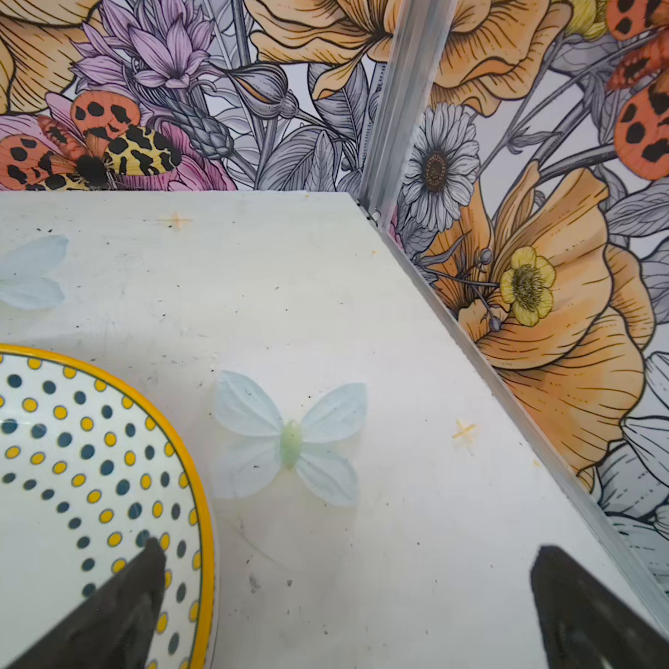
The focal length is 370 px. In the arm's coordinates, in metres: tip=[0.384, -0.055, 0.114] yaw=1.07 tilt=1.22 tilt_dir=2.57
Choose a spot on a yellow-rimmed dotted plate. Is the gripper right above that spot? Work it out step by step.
Yellow-rimmed dotted plate: at (9, 472)
Where the gripper would land: (304, 637)
Gap right in the picture: about -0.141 m
Gap up in the picture: about 0.047 m
Picture right, in the arm's axes = (cos(yaw), sin(yaw)) = (cos(1.07), sin(1.07)) = (0.480, 0.877)
Picture up, in the arm's axes = (-sin(yaw), cos(yaw)) = (-0.877, 0.480)
Move = gap right * picture right + gap up * picture up = -0.141 * (0.480, 0.877) + 0.047 * (-0.877, 0.480) = (-0.109, -0.101) m
Target = tip + move = (0.384, -0.055) + (-0.109, -0.101) = (0.275, -0.156) m
Distance to move = sqrt((-0.109)^2 + (-0.101)^2) = 0.149 m
Lined up (within 0.02 m)? 0.149 >= 0.02, so no
